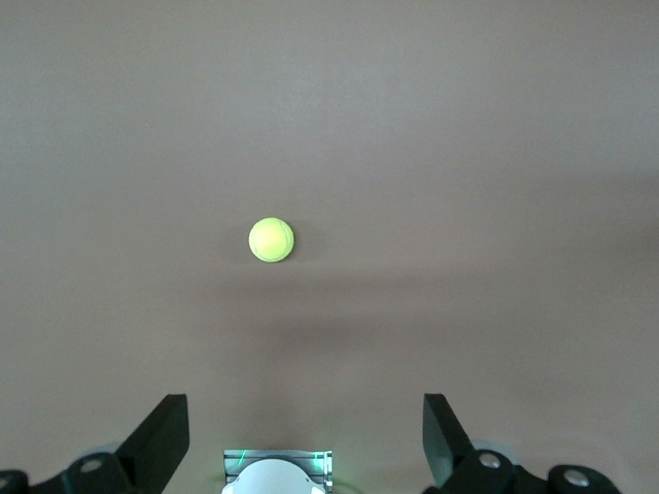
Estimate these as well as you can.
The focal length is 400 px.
Input: Tell me the distance from the camera to the spot at [510, 152]. Answer in centimeters.
Output: 60.1 cm
Input: From where this photo was taken, how far away is the spot at [318, 30] in centimeters?
Output: 56.9 cm
Input: I want to know how far the spot at [418, 318] is from the camera. Answer in centimeters.
Output: 65.4 cm
Input: Please tell me the depth of the spot at [563, 282] as seen from the camera. Answer in centimeters.
Output: 64.0 cm
Input: Tell me if the spot at [167, 471] is nearer to the camera than 6 cm. True or false?
Output: False
